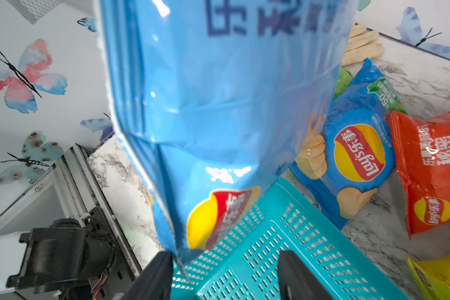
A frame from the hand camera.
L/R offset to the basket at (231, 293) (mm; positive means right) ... 16
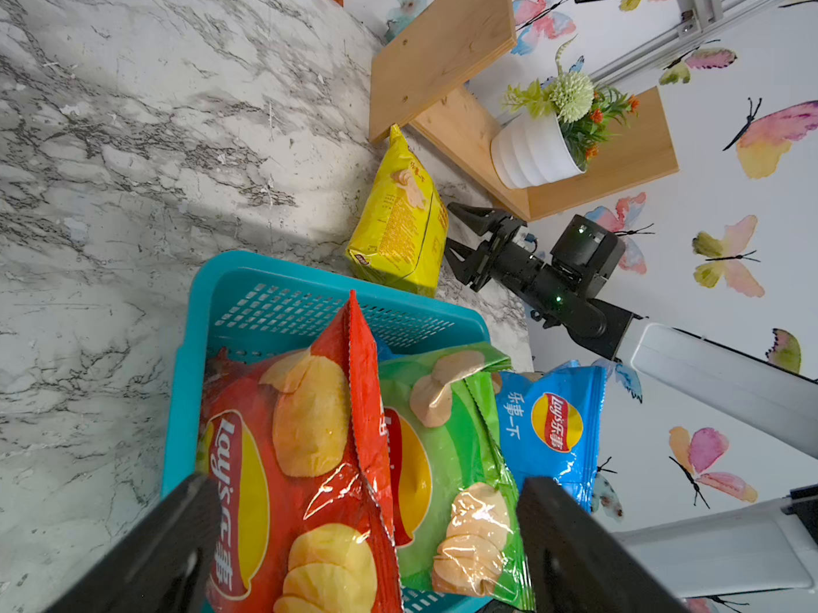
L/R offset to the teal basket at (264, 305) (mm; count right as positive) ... -82
